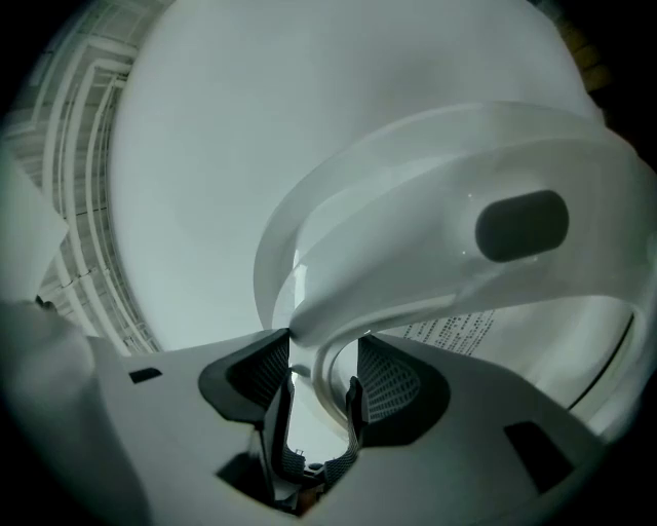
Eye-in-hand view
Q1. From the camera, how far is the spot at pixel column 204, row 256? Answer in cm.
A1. Around 24.1 centimeters

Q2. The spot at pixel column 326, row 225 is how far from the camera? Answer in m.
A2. Around 0.139 meters

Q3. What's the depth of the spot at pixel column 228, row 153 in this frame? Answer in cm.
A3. Around 18.5 centimeters

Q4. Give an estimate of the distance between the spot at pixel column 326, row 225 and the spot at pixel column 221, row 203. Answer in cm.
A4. Around 18.6 centimeters

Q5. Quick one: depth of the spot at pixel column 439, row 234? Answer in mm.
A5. Around 113 millimeters

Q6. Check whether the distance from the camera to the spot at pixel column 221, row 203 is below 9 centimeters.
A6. No

